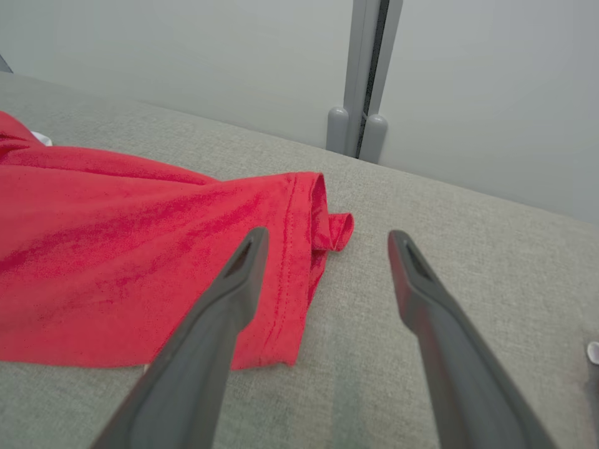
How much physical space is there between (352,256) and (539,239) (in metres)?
0.16

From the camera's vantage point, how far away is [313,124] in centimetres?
57.5

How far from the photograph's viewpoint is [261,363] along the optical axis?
15.8cm

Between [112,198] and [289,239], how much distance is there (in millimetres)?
116

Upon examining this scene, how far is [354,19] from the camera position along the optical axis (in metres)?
0.41

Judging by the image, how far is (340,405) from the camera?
0.15 meters

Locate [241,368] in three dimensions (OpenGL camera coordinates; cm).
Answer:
(-3.0, -7.5, -16.2)

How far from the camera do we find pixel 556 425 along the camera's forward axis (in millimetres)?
143

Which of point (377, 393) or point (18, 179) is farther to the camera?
point (18, 179)

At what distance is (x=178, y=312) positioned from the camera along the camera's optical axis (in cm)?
17.1

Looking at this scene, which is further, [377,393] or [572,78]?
[572,78]

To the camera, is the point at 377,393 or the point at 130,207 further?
the point at 130,207

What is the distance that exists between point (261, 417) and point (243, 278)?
0.10 metres

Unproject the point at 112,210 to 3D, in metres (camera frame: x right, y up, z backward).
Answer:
(-0.112, 0.009, -0.193)

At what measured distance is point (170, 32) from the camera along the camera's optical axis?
0.56m

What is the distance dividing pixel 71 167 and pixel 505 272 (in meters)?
0.31

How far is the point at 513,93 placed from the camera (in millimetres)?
395
